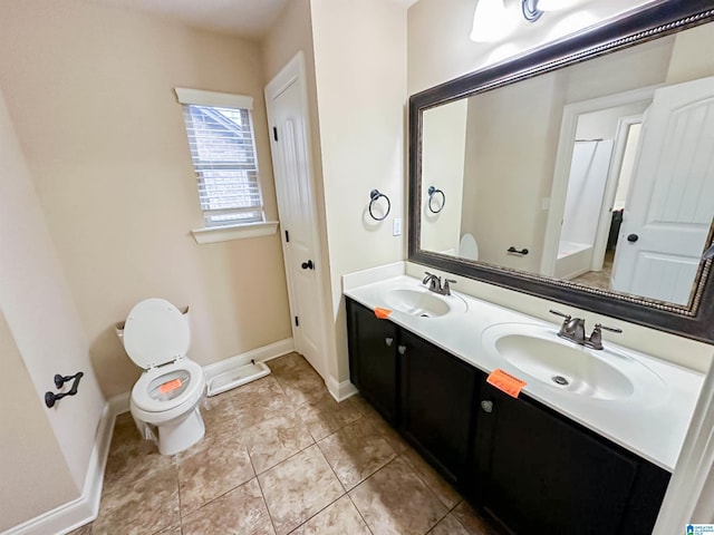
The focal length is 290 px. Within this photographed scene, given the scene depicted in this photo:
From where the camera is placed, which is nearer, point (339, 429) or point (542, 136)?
point (542, 136)

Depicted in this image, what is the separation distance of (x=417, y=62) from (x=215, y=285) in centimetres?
201

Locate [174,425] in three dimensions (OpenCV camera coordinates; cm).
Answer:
(-103, 89, 164)

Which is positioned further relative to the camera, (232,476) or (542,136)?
(232,476)

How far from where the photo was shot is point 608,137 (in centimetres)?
109

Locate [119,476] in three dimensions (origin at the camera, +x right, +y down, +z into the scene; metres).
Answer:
(-1.27, 1.12, 1.55)

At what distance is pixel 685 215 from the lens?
939mm

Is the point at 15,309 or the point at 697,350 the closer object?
the point at 697,350

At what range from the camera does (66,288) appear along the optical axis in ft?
5.55

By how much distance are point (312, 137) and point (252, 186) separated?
0.80m

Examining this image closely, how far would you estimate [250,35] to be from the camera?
1.91m

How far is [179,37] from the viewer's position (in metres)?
1.77

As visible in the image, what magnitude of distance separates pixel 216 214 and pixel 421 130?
151cm

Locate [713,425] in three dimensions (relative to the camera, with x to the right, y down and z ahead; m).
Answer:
(0.56, 0.25, 0.45)

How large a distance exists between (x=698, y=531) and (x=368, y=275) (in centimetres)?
155

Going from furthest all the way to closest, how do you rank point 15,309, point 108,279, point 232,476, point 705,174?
1. point 108,279
2. point 232,476
3. point 15,309
4. point 705,174

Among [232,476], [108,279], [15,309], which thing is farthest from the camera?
[108,279]

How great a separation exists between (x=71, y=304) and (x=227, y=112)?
155 centimetres

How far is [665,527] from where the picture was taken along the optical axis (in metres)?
0.54

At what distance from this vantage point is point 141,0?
1.54 metres

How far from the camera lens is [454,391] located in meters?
1.21

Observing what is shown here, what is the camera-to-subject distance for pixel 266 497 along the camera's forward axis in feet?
4.61

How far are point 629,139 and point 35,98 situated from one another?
270 cm
